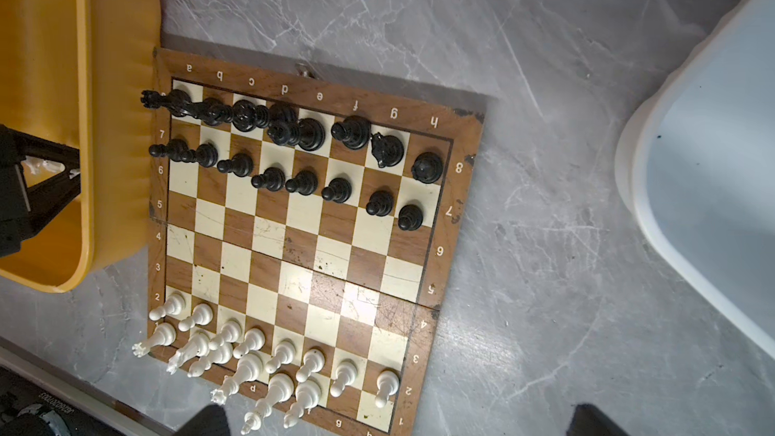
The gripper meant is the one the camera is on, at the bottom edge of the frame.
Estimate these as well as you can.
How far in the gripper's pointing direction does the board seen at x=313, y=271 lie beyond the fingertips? That'd be 5.9 inches.
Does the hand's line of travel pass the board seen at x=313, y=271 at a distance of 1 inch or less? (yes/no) no
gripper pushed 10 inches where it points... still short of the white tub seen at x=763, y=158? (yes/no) no
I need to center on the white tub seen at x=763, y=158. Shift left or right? Looks like right.
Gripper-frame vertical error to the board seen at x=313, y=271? The gripper should go 2.2 inches down.
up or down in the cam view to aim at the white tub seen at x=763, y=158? That's a move up.
